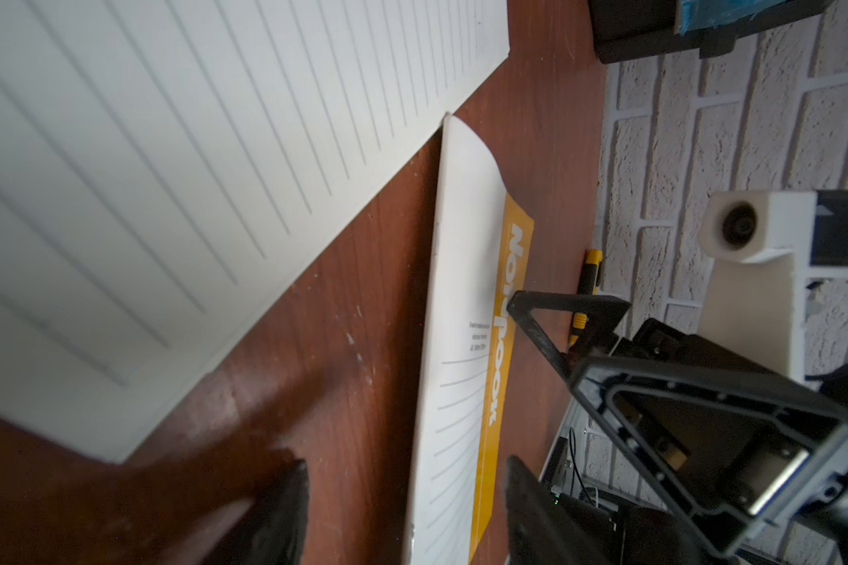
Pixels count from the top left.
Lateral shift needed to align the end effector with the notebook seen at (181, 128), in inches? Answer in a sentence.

In the left-right direction, the notebook seen at (181, 128) is displaced from the claw by 1.6 in to the left.

